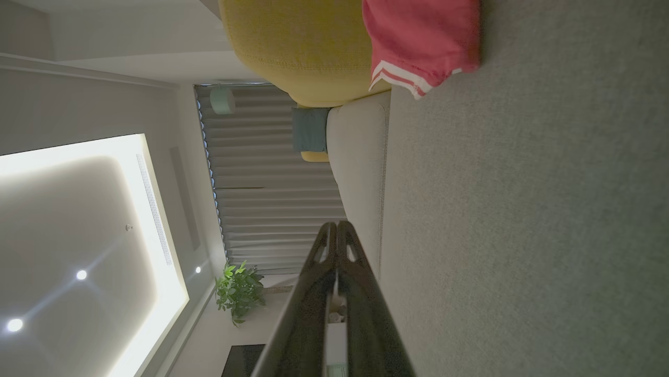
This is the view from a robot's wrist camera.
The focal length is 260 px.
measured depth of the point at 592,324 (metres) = 0.11
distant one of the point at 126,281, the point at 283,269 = point at 283,269
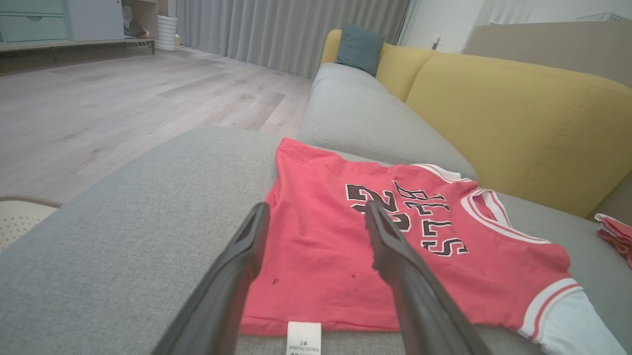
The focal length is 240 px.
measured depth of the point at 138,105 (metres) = 1.36
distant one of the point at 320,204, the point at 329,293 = point at 320,204
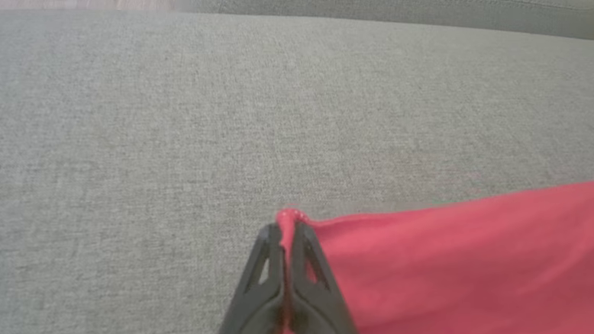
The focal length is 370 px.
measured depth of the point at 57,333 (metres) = 0.11
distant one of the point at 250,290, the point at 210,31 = point at 210,31
